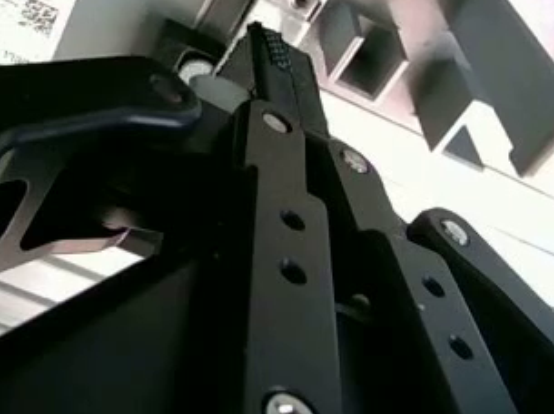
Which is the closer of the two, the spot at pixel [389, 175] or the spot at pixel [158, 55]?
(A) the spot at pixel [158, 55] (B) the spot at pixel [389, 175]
(A)
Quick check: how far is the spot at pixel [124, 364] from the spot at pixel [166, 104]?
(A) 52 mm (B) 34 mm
(A)
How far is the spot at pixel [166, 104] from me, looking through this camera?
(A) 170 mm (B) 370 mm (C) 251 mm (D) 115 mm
(D)
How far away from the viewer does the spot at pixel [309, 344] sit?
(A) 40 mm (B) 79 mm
(B)
